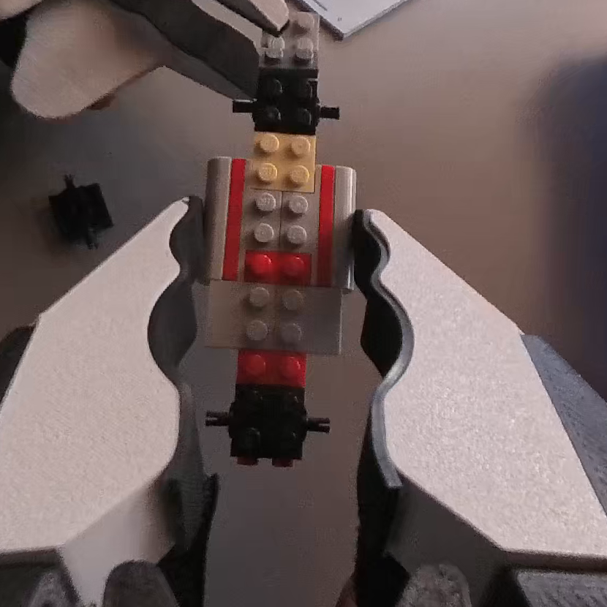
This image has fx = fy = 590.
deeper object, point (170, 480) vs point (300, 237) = point (300, 237)
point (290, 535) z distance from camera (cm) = 16.0
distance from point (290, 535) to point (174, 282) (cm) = 8.8
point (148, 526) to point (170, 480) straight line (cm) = 0.6
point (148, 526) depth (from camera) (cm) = 7.1
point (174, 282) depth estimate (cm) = 10.3
